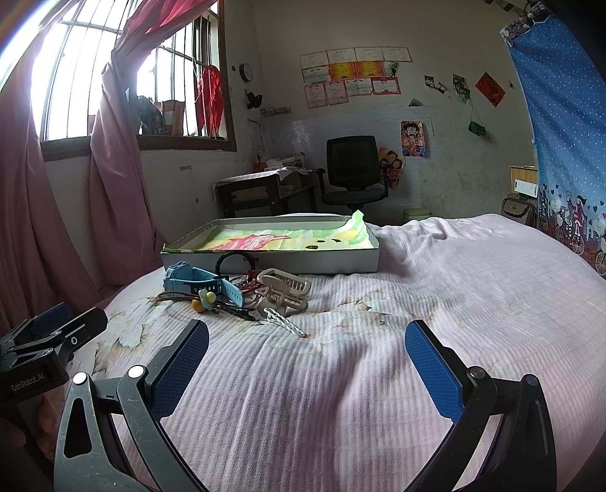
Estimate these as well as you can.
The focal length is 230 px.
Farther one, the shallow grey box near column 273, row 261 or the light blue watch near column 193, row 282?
I think the shallow grey box.
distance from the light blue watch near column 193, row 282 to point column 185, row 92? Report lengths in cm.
I get 140.9 cm.
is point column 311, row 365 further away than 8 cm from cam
yes
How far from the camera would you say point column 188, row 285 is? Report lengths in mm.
Point column 188, row 285 sits about 246 mm away.
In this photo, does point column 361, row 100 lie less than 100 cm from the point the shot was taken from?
no
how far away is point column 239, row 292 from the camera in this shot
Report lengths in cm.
About 24.3 cm from the camera.
